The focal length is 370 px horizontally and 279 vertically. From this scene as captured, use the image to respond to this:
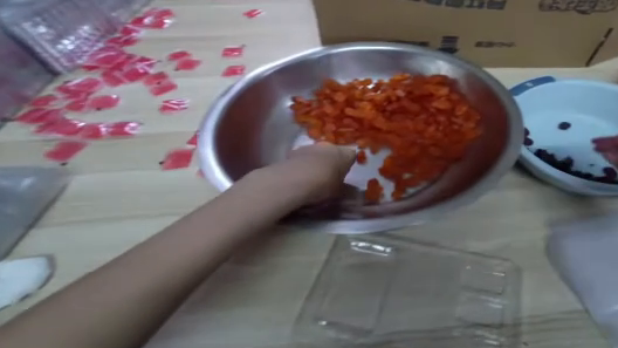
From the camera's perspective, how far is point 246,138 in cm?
47.2

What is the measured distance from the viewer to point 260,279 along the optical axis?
442 millimetres

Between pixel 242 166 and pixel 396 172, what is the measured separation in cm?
18.5

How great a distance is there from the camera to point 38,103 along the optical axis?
0.712 metres

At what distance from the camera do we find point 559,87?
0.461 metres

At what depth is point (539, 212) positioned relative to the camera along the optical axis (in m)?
0.408

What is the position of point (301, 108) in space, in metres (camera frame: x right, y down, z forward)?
(-0.013, -0.126, 0.553)

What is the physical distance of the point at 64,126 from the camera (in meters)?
0.660

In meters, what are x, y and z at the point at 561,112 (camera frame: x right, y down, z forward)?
(0.366, -0.107, 0.468)

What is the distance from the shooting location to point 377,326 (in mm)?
393

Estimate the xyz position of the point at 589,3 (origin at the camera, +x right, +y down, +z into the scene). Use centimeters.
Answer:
(39.3, -31.2, 39.2)

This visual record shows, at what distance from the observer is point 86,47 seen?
76.7 centimetres

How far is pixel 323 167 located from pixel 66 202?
0.373 m

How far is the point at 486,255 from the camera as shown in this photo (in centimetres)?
40.0
